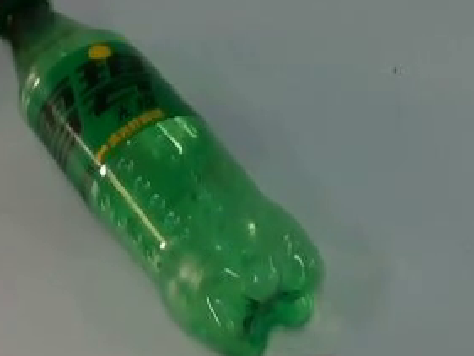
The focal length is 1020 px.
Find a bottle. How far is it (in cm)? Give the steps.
Location: (233, 265)
Opposite edges: (91, 209), (195, 115)
Span in the image = √((195 - 91)² + (209 - 115)²) = 140 px
Physical span ≈ 6.2 cm
Distance from the camera = focal length · physical span / span in the image = 1020 · 6.2 / 140 = 45.2 cm
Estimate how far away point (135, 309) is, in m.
0.453
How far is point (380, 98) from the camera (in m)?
0.525
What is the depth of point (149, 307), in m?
0.453
